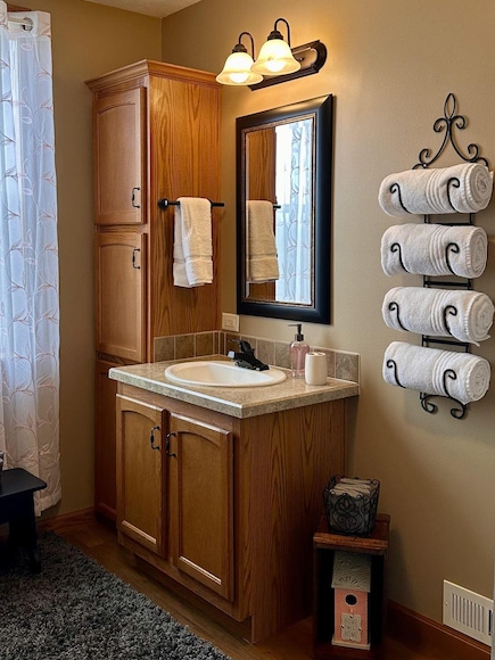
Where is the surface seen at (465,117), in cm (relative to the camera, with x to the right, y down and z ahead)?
(72, -71, 225)

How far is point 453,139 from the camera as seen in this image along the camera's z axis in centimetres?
230

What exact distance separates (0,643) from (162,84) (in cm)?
234

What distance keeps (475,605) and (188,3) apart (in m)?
2.95

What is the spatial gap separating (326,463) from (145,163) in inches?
59.8

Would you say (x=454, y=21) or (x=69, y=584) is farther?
(x=69, y=584)

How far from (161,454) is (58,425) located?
0.77 meters

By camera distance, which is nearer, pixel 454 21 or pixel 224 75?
pixel 454 21

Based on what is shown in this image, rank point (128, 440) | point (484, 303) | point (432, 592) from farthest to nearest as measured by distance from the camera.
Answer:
point (128, 440), point (432, 592), point (484, 303)

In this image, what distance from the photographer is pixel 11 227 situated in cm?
299

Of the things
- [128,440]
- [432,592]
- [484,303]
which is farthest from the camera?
[128,440]

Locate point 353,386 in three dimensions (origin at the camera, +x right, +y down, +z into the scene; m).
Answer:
(0.41, 0.22, 2.67)

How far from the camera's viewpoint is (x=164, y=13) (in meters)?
3.46

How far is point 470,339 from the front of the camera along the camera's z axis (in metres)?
2.14

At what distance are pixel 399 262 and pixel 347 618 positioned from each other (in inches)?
48.5

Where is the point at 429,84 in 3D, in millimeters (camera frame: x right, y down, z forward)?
(634, -857, 2352)

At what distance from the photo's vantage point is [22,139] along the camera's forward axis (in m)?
2.99

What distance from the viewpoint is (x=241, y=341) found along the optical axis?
2.96 meters

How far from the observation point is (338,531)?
2412 millimetres

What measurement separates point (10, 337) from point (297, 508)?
1.48 meters

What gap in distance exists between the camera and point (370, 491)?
7.94ft

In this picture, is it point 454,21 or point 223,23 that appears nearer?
point 454,21

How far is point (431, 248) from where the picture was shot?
2.19 m
